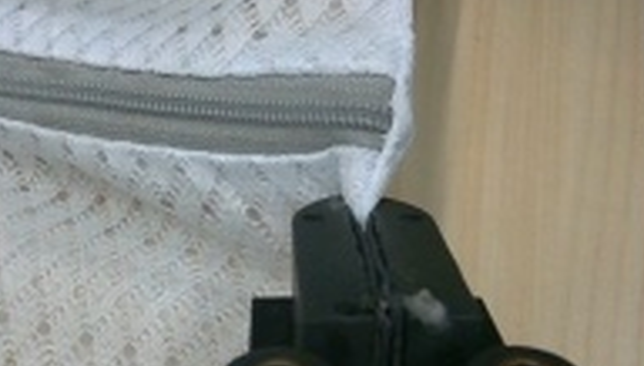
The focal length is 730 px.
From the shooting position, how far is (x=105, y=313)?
11.0 cm

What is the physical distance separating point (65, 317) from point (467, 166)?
8.4 cm

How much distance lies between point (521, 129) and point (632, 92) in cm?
3.0

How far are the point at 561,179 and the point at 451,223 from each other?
0.027 meters

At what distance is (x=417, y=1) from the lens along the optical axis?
175 mm

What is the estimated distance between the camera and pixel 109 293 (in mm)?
113

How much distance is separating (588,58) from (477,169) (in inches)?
1.72

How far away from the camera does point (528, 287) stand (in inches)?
5.38

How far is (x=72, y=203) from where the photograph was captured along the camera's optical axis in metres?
0.124

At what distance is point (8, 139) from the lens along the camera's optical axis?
0.127m

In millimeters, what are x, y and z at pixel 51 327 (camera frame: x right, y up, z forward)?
(-41, -22, 107)

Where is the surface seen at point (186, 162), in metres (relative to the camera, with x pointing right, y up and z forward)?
(-0.023, 0.003, 0.120)

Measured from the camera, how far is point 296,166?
0.118m

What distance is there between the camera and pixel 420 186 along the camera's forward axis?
147 millimetres

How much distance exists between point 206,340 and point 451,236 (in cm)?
5.5

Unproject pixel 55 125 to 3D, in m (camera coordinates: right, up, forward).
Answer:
(-0.047, 0.010, 0.127)

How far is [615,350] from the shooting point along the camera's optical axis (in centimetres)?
13.1
